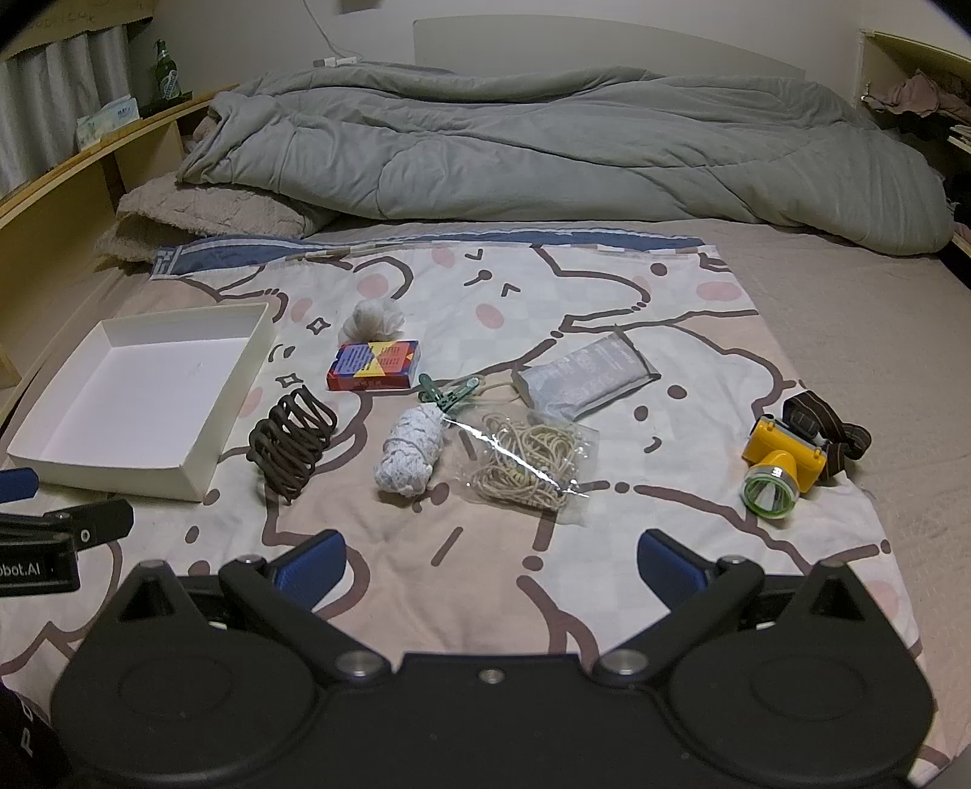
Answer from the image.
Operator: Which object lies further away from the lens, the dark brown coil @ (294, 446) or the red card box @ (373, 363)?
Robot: The more distant is the red card box.
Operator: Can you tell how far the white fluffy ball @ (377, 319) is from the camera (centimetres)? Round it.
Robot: Depth: 48 centimetres.
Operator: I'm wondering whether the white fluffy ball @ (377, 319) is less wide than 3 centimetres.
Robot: nope
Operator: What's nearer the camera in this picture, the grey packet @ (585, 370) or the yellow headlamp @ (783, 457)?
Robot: The yellow headlamp is closer to the camera.
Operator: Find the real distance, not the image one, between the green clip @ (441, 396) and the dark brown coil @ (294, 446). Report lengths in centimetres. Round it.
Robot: Roughly 14 centimetres in a straight line.
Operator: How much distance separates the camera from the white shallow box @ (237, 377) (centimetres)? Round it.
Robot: Depth: 43 centimetres.
